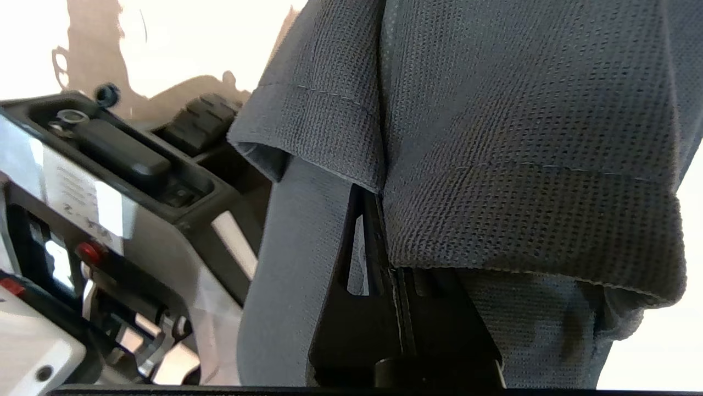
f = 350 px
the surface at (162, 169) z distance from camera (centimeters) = 34
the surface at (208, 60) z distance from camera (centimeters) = 49
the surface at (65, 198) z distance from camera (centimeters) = 34
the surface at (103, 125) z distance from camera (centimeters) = 35
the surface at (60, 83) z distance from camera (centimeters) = 64
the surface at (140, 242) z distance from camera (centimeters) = 33
